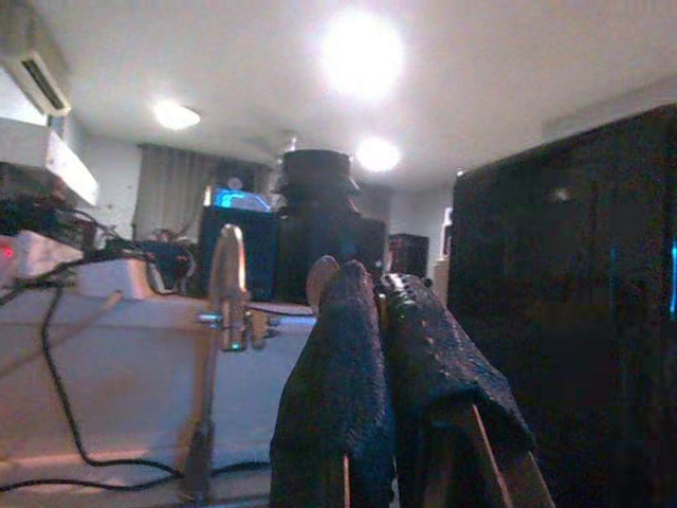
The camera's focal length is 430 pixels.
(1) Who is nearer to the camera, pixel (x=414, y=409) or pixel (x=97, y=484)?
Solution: pixel (x=414, y=409)
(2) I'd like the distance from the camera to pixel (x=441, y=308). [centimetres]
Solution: 8.1 cm
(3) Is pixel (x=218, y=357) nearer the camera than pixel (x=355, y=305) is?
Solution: nope
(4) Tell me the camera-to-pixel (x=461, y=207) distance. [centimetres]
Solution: 55.5 cm
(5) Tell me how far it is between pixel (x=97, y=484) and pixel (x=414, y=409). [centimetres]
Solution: 58.2 cm
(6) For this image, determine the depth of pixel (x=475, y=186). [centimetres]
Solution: 53.4 cm
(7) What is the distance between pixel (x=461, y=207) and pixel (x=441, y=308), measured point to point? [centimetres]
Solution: 49.9 cm
